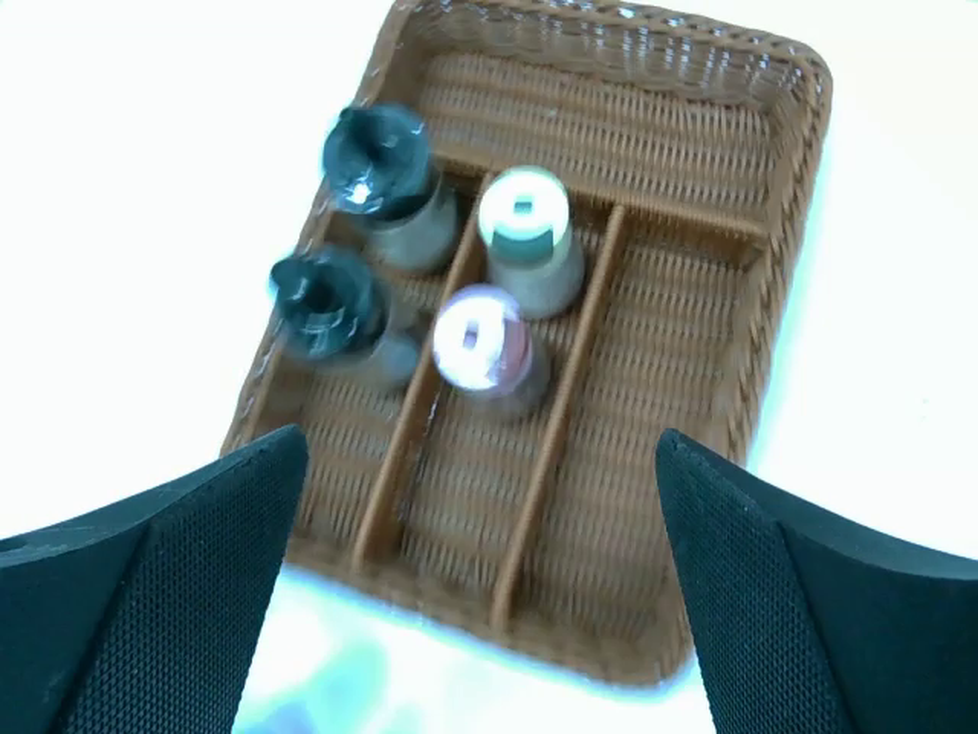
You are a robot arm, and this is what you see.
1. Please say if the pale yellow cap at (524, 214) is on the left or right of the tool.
right
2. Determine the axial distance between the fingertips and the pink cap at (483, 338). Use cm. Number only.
11.8
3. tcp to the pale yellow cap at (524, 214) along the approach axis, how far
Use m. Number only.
0.175
